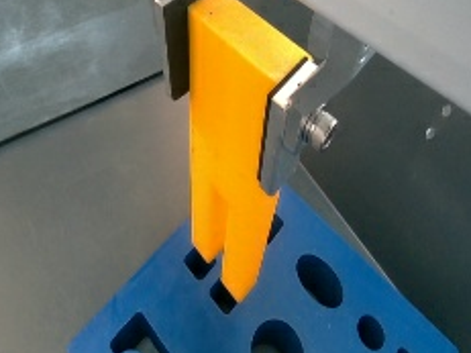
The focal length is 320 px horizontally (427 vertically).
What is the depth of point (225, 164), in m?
0.168
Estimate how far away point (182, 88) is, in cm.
15.9
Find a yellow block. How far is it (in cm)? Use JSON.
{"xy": [237, 60], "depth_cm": 12.6}
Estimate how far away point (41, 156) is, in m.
0.405
